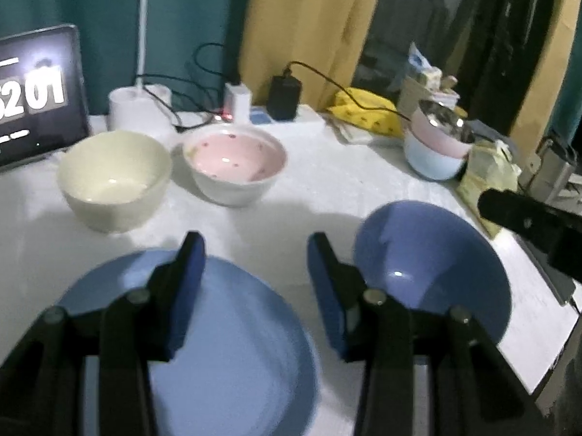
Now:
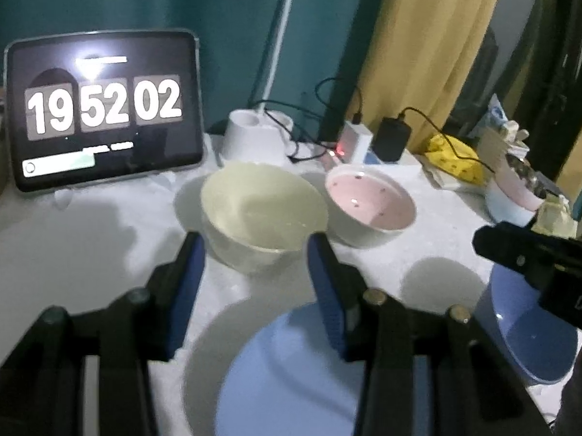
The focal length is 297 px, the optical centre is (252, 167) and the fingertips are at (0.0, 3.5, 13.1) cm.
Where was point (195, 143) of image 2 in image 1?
[80, 123]
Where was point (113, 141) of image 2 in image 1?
[12, 131]
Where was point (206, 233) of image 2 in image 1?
[69, 202]
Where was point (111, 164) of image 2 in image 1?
[13, 151]
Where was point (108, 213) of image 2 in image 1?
[11, 193]
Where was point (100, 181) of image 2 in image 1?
[6, 166]
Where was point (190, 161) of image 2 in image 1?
[76, 140]
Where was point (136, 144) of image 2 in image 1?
[31, 130]
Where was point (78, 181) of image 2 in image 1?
out of view
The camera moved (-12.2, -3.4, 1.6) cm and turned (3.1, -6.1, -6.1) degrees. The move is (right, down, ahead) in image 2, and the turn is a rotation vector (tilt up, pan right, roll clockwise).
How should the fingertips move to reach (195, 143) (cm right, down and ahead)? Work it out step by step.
Match in image 1: (80, 123)
Lens distortion: too large to triangulate
Estimated depth ≈ 37.7 cm
Right of the camera = (x − centre x) × depth / focal length = (195 − 252) × 37.7 / 297 = -7.2 cm
Down from the camera = (y − centre y) × depth / focal length = (143 − 167) × 37.7 / 297 = -3.0 cm
From the fingertips = (right, down, depth) − fingertips = (-7.2, -3.0, 37.7) − (0.0, 3.5, 13.1) = (-7.2, -6.5, 24.6) cm
Between the fingers? no
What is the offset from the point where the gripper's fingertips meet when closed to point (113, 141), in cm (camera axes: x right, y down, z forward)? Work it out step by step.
Match in image 1: (12, 131)
Lens distortion: too large to triangulate
Estimated depth ≈ 32.1 cm
Right of the camera ≈ -16.4 cm
Down from the camera ≈ -3.0 cm
From the fingertips = (right, down, depth) − fingertips = (-16.4, -3.0, 32.1) − (0.0, 3.5, 13.1) = (-16.4, -6.5, 19.0) cm
Between the fingers? no
